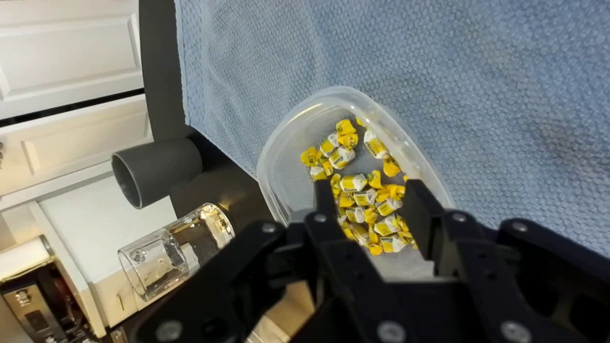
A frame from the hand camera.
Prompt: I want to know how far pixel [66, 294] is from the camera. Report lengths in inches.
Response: 85.8 in.

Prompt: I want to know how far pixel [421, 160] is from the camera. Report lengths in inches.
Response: 9.7 in.

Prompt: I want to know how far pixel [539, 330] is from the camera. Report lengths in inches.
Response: 2.8 in.

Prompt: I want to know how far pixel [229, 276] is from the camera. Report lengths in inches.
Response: 3.8 in.

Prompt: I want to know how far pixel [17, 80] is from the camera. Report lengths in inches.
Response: 56.4 in.

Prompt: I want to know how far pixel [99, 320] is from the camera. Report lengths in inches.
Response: 68.7 in.

